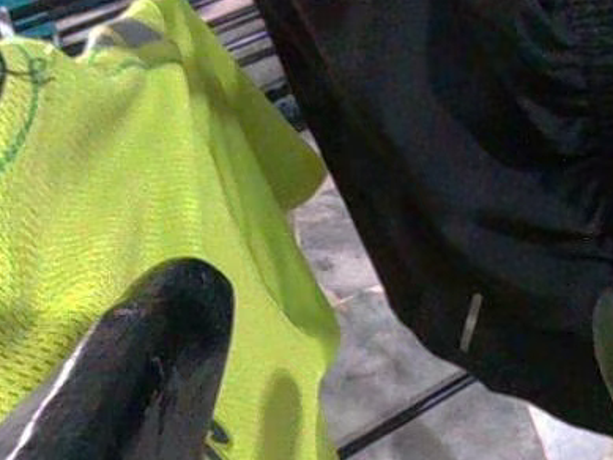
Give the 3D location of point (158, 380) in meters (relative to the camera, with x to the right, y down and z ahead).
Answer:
(-0.016, 0.017, 0.072)

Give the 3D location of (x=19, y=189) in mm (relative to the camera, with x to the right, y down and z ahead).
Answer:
(-50, -7, 117)

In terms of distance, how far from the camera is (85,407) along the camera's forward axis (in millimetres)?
63

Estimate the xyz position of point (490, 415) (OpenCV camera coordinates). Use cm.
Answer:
(24.7, 24.9, 83.1)

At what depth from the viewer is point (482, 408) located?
2.755 ft

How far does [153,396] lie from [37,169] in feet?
0.225

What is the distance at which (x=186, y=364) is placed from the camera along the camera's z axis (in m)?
0.081

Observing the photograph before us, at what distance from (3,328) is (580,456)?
2.664 feet

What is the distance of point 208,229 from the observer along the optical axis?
0.624 ft

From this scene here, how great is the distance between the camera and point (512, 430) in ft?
2.653

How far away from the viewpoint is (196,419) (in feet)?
0.284

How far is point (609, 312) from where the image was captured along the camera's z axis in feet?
0.294

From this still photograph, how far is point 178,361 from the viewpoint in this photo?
78 mm

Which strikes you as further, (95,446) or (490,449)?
(490,449)

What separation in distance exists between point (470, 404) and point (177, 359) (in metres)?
0.838

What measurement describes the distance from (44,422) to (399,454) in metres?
0.824

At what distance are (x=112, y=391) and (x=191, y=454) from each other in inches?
0.96

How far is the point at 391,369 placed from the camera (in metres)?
0.917

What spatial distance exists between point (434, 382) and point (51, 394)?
34.12 inches
